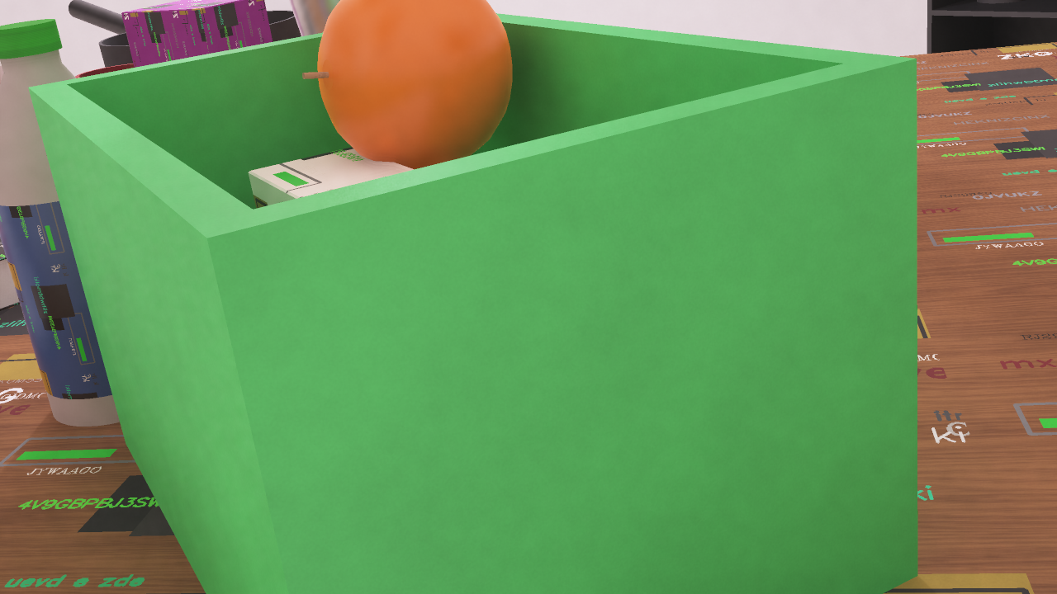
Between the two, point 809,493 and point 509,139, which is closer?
point 809,493

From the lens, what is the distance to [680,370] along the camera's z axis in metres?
0.31

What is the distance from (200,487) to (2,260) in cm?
47.7

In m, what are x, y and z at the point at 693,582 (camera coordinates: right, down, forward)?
(0.047, 0.081, 0.331)

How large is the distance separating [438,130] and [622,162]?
7.20 inches

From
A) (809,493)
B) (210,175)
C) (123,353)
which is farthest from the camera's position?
(210,175)

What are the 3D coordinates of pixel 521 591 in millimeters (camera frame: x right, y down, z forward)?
(-2, 77, 301)

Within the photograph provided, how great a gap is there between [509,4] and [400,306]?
12.129 feet

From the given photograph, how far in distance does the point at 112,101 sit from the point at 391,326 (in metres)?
0.29

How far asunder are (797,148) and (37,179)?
367 millimetres

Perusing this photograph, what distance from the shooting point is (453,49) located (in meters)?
0.44

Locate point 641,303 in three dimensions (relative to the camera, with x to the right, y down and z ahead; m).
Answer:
(0.029, 0.002, 0.296)

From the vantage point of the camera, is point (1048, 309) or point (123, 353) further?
point (1048, 309)

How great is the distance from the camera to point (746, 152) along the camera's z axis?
0.985 ft

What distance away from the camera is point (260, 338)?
0.815ft

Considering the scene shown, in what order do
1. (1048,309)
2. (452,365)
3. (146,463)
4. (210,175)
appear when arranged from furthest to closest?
(1048,309) → (210,175) → (146,463) → (452,365)

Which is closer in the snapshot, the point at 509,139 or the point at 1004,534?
the point at 1004,534

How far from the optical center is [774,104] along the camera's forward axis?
0.987 feet

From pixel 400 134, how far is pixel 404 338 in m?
0.20

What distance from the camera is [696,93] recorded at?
39.2 cm

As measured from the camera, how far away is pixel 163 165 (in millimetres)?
309

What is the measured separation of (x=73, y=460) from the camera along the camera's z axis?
538mm

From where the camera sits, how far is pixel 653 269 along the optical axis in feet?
0.97
